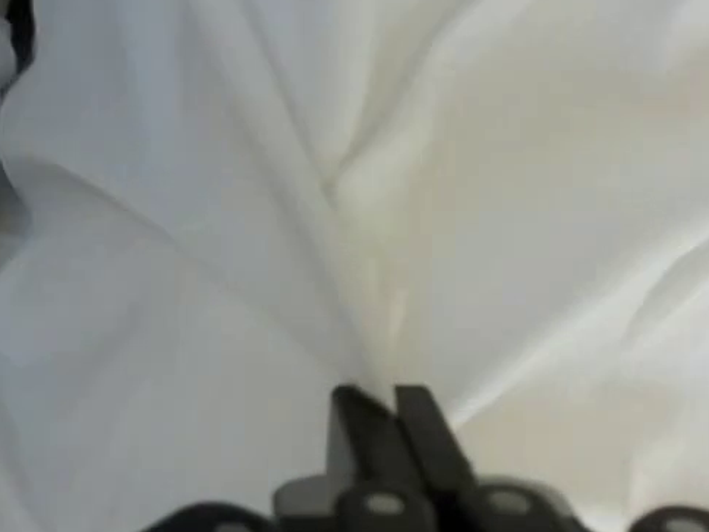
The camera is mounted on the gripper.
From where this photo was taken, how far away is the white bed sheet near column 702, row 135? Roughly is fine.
9 inches.
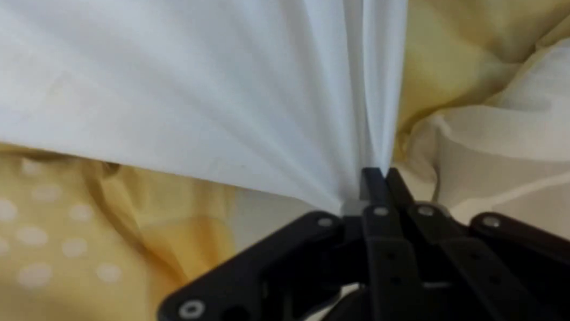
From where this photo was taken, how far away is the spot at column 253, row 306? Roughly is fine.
4 inches.
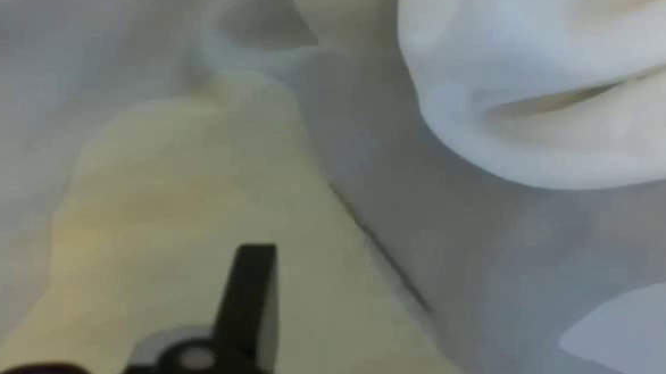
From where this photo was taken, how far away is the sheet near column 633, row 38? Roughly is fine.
9 inches.
